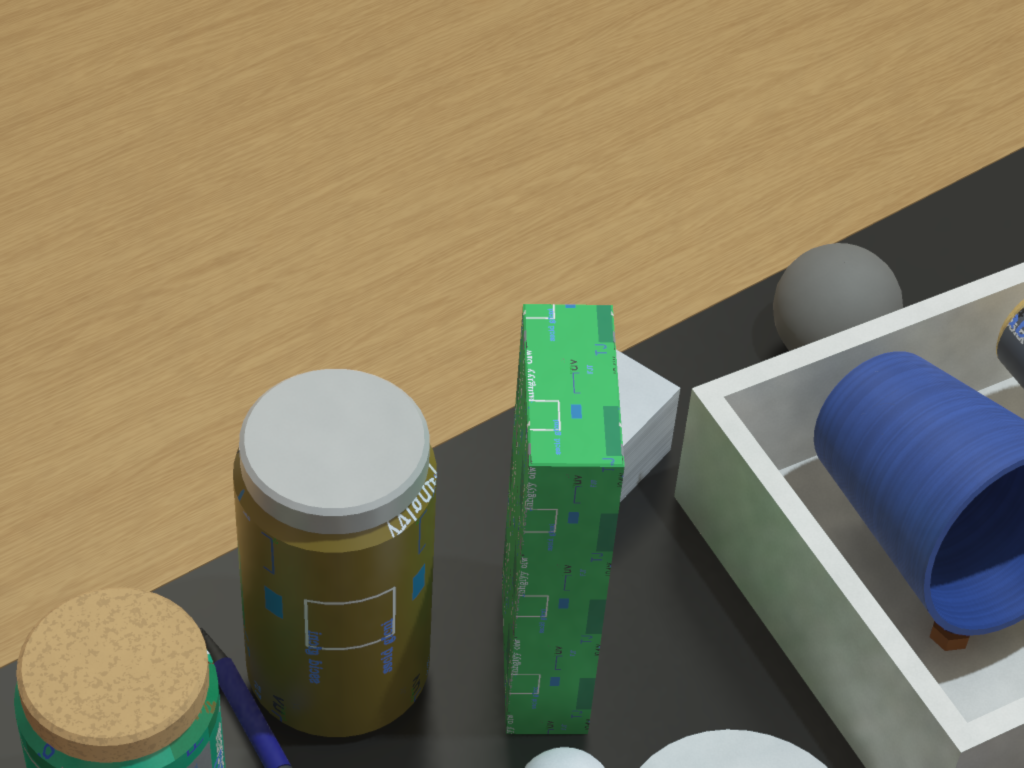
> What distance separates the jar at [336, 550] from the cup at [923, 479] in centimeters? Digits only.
24.2
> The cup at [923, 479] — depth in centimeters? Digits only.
91.9
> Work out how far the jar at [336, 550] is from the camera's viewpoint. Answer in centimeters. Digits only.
84.3
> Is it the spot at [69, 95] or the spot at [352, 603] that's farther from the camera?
spot at [69, 95]
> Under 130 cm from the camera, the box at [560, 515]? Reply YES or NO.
YES.
